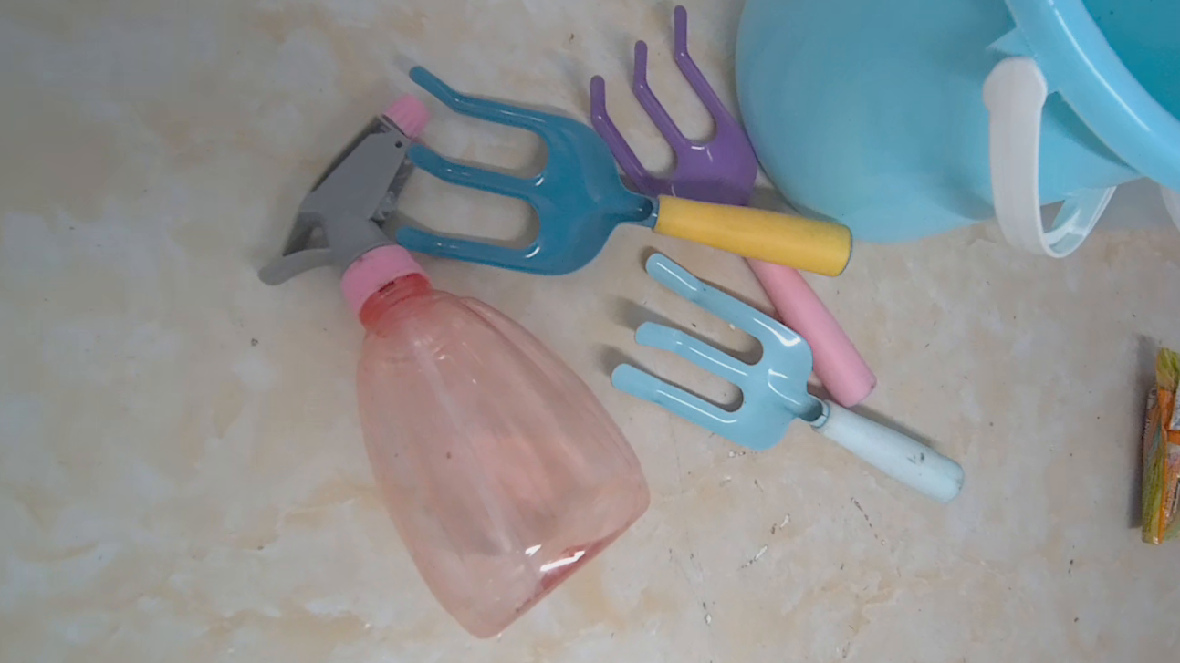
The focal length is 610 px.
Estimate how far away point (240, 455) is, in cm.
23.6
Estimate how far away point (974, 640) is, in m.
0.375
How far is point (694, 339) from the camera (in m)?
0.305
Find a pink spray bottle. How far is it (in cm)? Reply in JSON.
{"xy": [508, 473], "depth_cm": 20.0}
